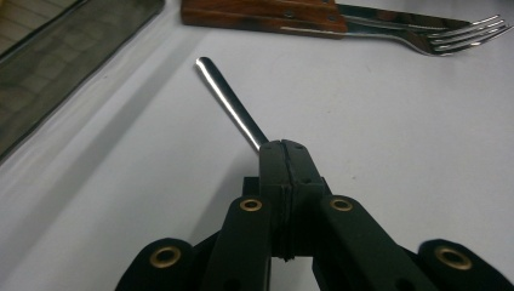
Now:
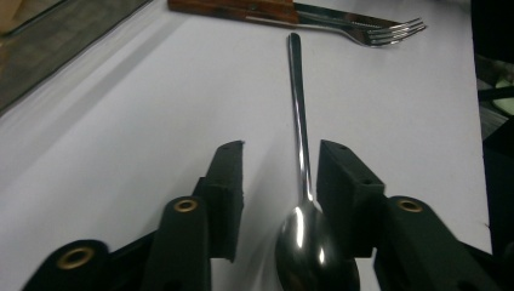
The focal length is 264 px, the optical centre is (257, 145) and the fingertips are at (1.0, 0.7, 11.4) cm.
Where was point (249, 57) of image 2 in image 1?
[291, 82]
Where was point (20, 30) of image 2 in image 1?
out of view
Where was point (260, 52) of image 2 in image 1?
[303, 74]
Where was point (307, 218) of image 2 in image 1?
out of view
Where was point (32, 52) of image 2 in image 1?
[4, 102]
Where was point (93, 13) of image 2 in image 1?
[86, 37]
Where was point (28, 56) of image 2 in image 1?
[0, 108]
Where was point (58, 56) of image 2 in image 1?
[41, 102]
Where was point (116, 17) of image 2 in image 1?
[117, 39]
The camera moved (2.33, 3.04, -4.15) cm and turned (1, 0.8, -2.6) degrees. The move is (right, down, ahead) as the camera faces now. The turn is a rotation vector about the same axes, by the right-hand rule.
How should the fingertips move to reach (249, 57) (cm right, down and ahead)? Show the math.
Match in image 1: (291, 82)
Lens distortion: small
Corrected for the turn = (291, 82) rotated by (-1, -0.8, 2.6) degrees = (290, 88)
Disparity in x = 290 − 249 = 41 px
Pixels from centre = 290 − 257 = 33 px
Depth = (focal length × move right − pixels from centre × move ahead) / disparity = (264 × 2.33 − 33 × (-4.15)) / 41 = (615.12 − (-136.95)) / 41 = 752.07 / 41 = 18.3 cm
Right of the camera = (x − centre x) × depth / focal length = (249 − 257) × 18.3 / 264 = -0.6 cm
Down from the camera = (y − centre y) × depth / focal length = (57 − 145) × 18.3 / 264 = -6.1 cm
Offset = (right, down, depth) − fingertips = (-0.6, -6.1, 18.3) − (1.0, 0.7, 11.4) = (-1.6, -6.8, 6.9) cm
Is that point where the fingertips would close? no
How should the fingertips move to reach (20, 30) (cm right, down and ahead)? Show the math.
Match in image 1: out of view, so can't triangulate
Estimated depth ≈ 12.2 cm
Right of the camera = (x − centre x) × depth / focal length = (20 − 257) × 12.2 / 264 = -11.0 cm
Down from the camera = (y − centre y) × depth / focal length = (30 − 145) × 12.2 / 264 = -5.3 cm
Offset = (right, down, depth) − fingertips = (-11.0, -5.3, 12.2) − (1.0, 0.7, 11.4) = (-12.0, -6.0, 0.8) cm
Is that point where the fingertips would close? no
